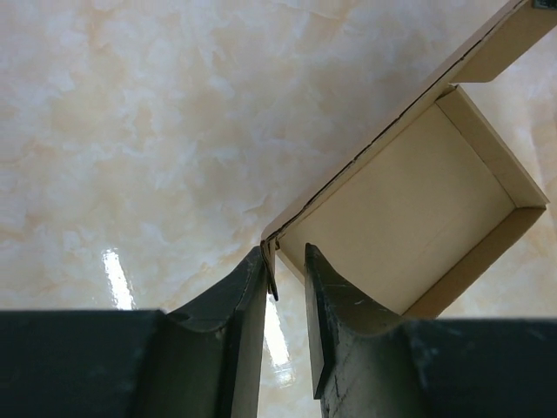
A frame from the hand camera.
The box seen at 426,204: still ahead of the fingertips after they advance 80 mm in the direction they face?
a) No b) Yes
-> b)
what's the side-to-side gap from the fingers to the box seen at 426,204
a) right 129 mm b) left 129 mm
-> a)
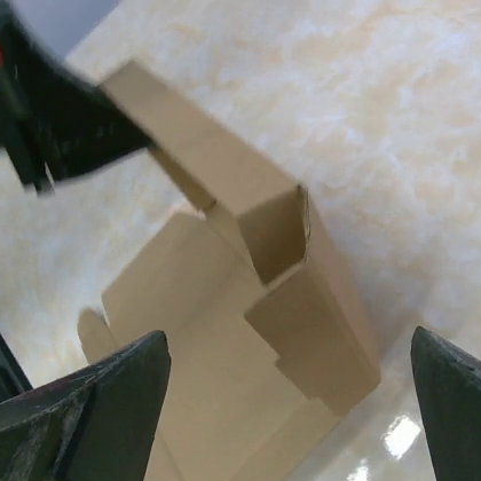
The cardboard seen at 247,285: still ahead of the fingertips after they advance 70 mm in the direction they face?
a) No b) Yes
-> b)
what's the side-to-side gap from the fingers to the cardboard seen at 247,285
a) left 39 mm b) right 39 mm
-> a)
